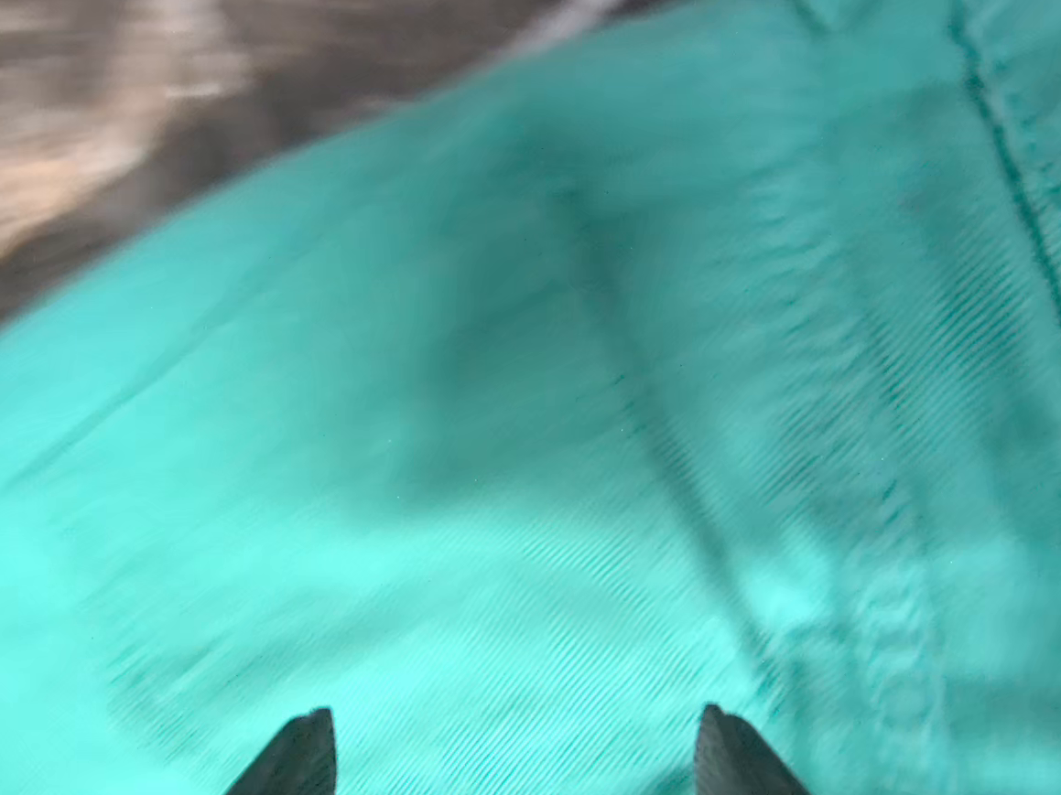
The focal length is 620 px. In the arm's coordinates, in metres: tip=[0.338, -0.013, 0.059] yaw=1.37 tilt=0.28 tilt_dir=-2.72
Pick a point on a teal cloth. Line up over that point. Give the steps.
Teal cloth: pixel (812, 363)
Spot straight below the gripper: (544, 576)
Gap right in the image ≈ 0.051 m
Gap up in the image ≈ 0.047 m
Image right, in the arm's axes = (cos(yaw), sin(yaw)) = (cos(1.37), sin(1.37)) = (0.199, 0.980)
Image up, in the arm's axes = (-sin(yaw), cos(yaw)) = (-0.980, 0.199)
Move = gap right × image right + gap up × image up = 0.051 × (0.199, 0.980) + 0.047 × (-0.980, 0.199) = (-0.036, 0.059) m
Goal = tip + move = (0.338, -0.013) + (-0.036, 0.059) = (0.302, 0.046) m
Distance to move = √((-0.036)² + 0.059²) = 0.069 m
Lined up already (within 0.02 m)? 0.069 ≥ 0.02, so no
